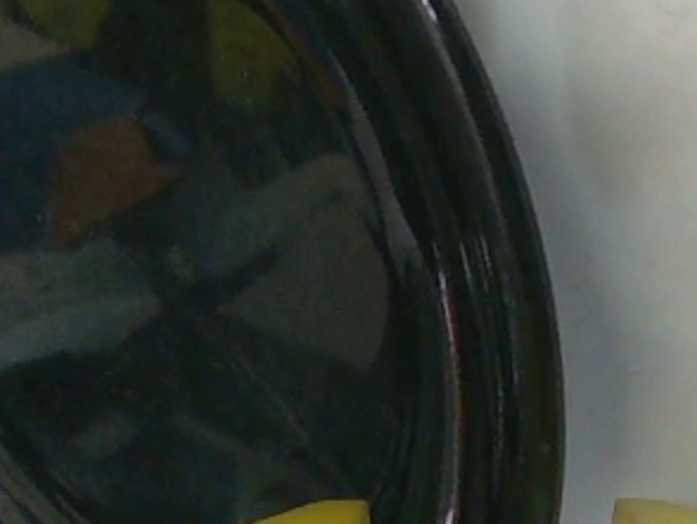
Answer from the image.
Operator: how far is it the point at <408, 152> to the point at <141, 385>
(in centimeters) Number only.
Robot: 6.1
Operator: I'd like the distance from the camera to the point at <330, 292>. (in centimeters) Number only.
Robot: 10.4
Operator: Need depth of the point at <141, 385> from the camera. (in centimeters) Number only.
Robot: 13.2
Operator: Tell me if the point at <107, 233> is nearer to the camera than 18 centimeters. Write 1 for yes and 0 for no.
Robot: 1
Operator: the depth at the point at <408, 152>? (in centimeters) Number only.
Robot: 8.8
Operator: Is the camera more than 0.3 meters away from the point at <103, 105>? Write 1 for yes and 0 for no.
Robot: 0
